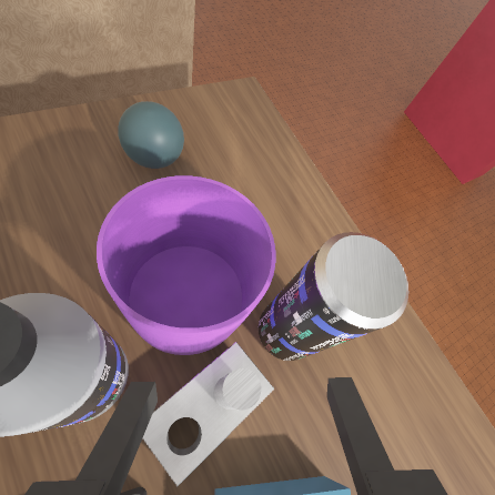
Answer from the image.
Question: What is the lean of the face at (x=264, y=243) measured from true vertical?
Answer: 1°

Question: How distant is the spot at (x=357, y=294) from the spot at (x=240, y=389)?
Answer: 82 millimetres

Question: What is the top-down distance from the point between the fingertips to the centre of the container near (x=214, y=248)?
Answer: 82 millimetres

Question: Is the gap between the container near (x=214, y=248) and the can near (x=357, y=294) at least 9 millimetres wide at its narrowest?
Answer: Yes

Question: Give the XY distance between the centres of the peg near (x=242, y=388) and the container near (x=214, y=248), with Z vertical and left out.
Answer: 83 millimetres

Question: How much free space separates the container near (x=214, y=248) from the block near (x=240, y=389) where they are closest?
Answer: 7 millimetres

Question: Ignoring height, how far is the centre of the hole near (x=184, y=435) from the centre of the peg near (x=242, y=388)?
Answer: 38 millimetres

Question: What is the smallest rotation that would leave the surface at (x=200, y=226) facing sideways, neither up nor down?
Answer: 2°

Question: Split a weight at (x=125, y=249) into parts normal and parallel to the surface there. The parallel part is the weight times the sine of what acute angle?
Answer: 89°

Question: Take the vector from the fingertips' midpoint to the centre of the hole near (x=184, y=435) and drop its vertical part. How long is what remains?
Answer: 32 millimetres

